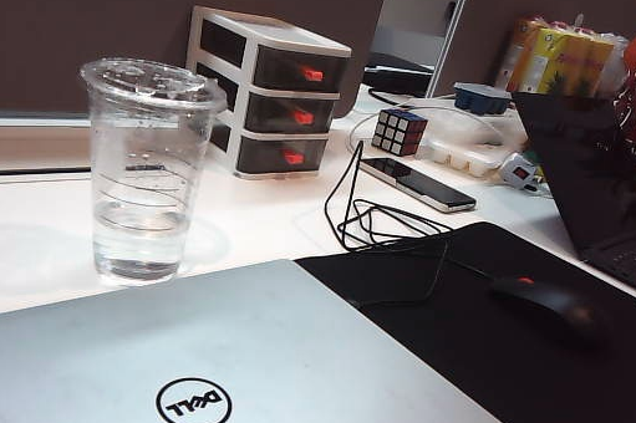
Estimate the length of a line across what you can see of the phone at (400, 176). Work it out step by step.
Real span ≈ 16.8 cm
Edge pixels: (363, 158), (467, 210)
Span in pixels = √((467 - 363)² + (210 - 158)²) = 116 px
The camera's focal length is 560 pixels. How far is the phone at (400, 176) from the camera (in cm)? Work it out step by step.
Distance = focal length × real span / span in pixels = 560 × 16.8 / 116 = 81.1 cm
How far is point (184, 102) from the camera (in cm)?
34.8
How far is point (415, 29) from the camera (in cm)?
129.0
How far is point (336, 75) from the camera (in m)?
0.657
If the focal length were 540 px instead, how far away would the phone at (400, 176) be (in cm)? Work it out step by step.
Distance = focal length × real span / span in pixels = 540 × 16.8 / 116 = 78.2 cm
